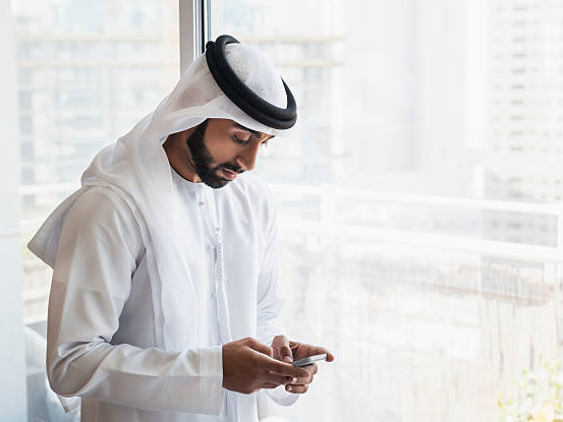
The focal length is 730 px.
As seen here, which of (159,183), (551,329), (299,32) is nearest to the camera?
(159,183)

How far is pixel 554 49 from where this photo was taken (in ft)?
5.33

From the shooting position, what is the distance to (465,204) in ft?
5.98

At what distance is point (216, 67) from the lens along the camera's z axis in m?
1.33

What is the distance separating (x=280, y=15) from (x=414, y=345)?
1048 millimetres

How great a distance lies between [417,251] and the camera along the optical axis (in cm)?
198

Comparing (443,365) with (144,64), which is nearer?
(443,365)

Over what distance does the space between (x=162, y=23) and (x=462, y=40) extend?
112cm

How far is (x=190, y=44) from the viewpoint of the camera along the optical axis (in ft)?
7.85

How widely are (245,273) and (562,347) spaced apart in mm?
804

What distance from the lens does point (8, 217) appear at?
223 centimetres

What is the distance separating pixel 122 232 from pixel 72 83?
1.21 metres

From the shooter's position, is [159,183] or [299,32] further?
[299,32]

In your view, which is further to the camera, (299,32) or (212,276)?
(299,32)

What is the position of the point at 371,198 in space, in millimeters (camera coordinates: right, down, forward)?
(252, -34, 2051)

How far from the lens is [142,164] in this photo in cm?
137

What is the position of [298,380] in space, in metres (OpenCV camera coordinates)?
(0.03, 0.32, 1.38)

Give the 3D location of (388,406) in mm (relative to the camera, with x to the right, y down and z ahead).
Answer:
(320, 585, 2179)

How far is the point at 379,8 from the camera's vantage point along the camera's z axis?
77.1 inches

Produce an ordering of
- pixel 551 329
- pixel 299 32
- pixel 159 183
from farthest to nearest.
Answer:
pixel 299 32, pixel 551 329, pixel 159 183

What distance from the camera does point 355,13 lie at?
6.62 feet

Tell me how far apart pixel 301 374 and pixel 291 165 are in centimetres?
108

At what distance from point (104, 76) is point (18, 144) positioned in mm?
379
